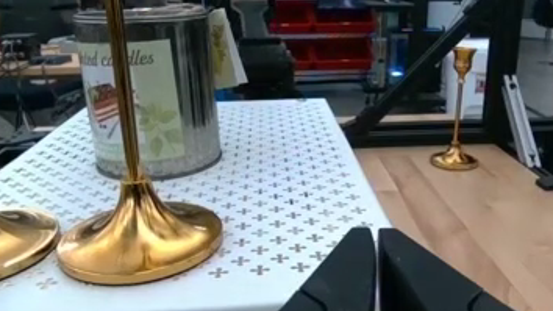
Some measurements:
### is the point at x=247, y=263 more distant from the lens than the point at x=322, y=188
No.

### Estimate, in the real 3D scene, the distance from the point at x=392, y=178 to the point at x=305, y=108. Tell me briefly.
About 25.6 cm, straight-line.

### Camera distance of the point at x=392, y=178? Tell me briefly.
64.9 cm from the camera.

### Measure the straight-line distance from the point at x=369, y=86 to the point at x=57, y=294. Tell me briefly.
Straight line: 449.6 cm.

### Depth-wise, the point at x=305, y=108 or the point at x=57, y=294: which comes first? Tell me briefly.
Going with the point at x=57, y=294.

